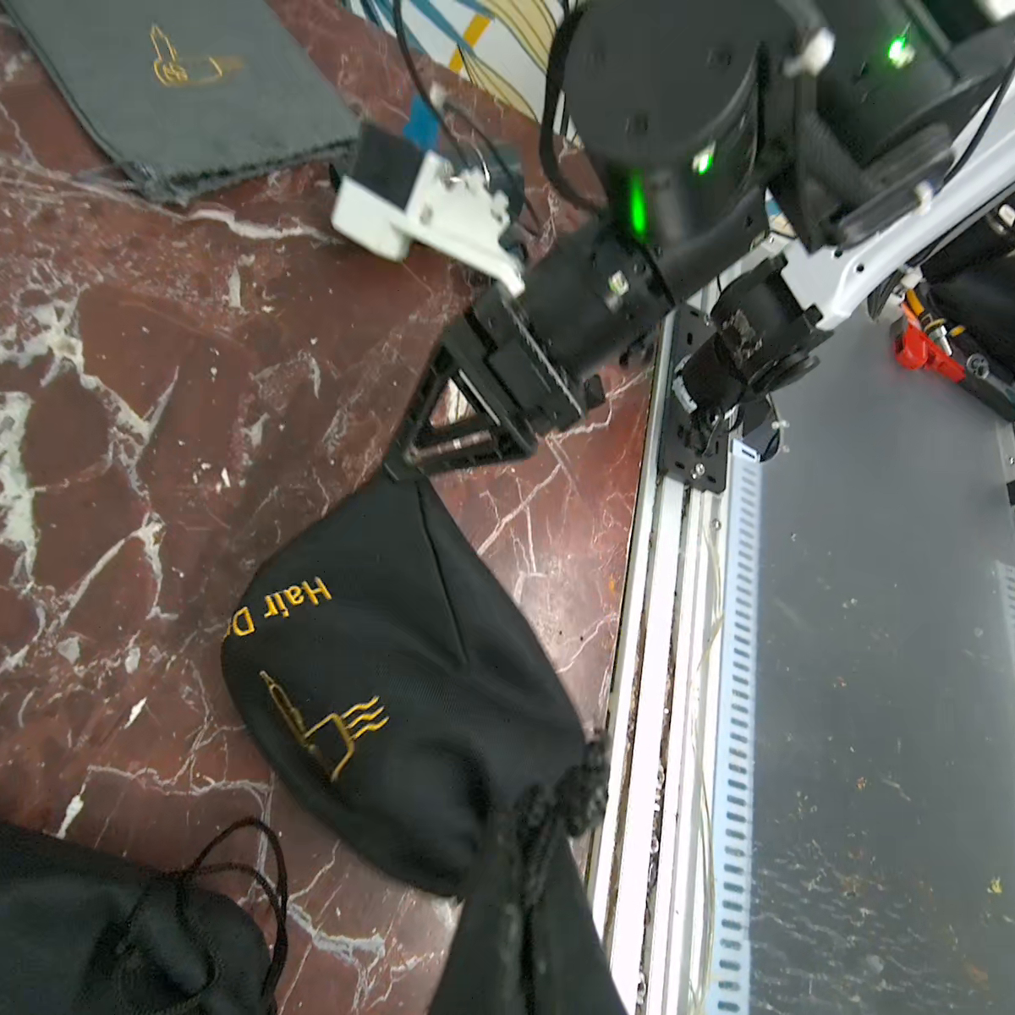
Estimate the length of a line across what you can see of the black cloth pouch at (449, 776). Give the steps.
True size ≈ 14.7 cm
Edge pixels: (347, 844), (567, 698)
Apparent size = √((567 − 347)² + (844 − 698)²) = 264 px
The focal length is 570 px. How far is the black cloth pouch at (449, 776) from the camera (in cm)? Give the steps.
Depth = focal length × true size / apparent size = 570 × 14.7 / 264 = 31.7 cm
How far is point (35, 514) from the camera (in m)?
0.339
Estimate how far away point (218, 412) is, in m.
0.399
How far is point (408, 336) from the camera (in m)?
0.481
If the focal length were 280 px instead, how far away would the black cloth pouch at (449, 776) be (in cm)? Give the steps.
Depth = focal length × true size / apparent size = 280 × 14.7 / 264 = 15.6 cm
